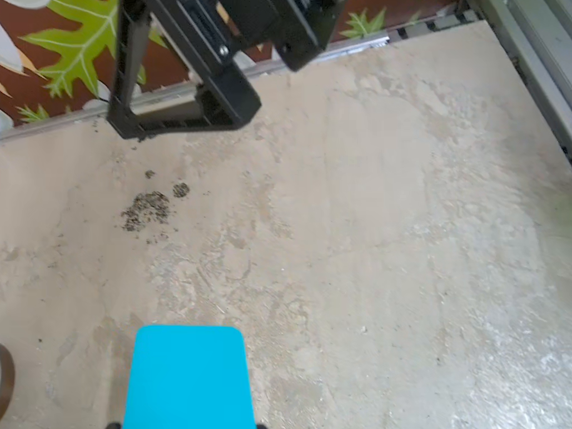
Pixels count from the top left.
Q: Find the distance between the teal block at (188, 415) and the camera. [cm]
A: 8.2 cm
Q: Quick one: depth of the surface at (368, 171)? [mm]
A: 387 mm
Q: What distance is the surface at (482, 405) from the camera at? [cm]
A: 28.7 cm
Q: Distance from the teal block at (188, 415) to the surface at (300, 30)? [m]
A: 0.121 m
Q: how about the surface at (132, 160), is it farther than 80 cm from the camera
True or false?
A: false
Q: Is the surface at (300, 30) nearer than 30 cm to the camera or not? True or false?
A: true
